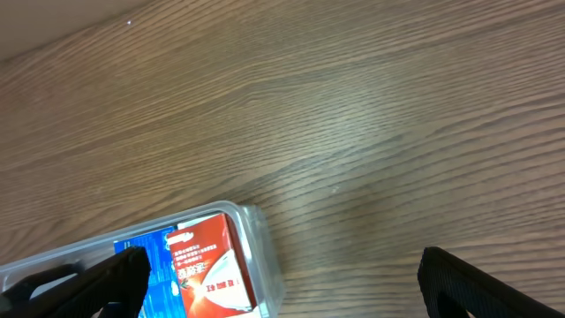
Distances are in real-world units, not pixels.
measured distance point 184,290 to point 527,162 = 350 mm
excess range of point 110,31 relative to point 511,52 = 115 mm
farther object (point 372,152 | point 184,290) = point 372,152
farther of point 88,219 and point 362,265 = point 88,219
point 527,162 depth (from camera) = 274 mm
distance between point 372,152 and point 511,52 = 167 mm
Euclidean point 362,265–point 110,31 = 447 mm
